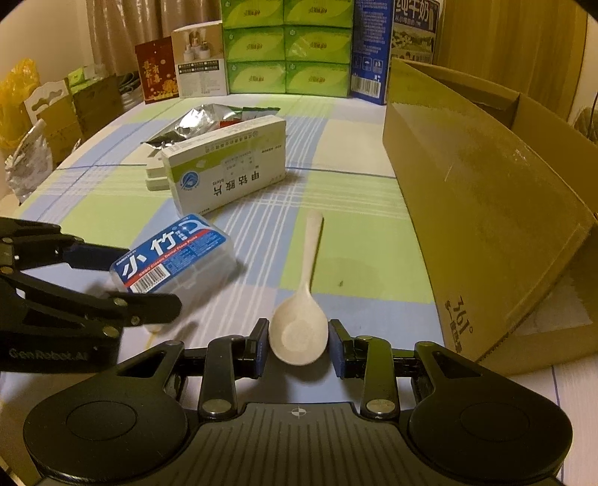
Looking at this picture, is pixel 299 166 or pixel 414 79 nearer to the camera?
pixel 414 79

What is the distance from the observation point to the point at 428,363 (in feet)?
0.232

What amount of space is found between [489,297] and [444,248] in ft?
0.216

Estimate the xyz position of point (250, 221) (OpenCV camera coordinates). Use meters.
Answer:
(-0.043, -0.034, 0.251)

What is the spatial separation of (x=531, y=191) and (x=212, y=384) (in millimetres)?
131

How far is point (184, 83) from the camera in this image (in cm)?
53.1

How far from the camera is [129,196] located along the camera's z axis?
0.288 metres

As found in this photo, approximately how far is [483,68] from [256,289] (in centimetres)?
78.4

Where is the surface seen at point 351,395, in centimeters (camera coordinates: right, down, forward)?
(3.1, 7.8, 14.6)

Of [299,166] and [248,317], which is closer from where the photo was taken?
[248,317]

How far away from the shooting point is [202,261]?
0.588 ft

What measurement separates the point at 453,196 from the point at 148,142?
15.04 inches

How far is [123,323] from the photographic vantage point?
111 millimetres

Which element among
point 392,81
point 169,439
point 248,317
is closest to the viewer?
point 169,439

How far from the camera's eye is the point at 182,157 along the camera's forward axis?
21.0 cm

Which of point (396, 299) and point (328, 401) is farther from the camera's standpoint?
point (396, 299)

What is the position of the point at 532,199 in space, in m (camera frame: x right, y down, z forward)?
(0.094, -0.024, 0.081)

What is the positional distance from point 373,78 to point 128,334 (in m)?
0.588

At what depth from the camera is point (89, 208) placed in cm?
27.6

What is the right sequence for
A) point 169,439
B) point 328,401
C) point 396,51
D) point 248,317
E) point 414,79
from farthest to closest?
point 396,51, point 414,79, point 248,317, point 328,401, point 169,439

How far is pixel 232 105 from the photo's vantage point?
49.4cm

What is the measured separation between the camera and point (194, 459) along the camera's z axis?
0.040 meters

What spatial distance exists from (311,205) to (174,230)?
13.2cm
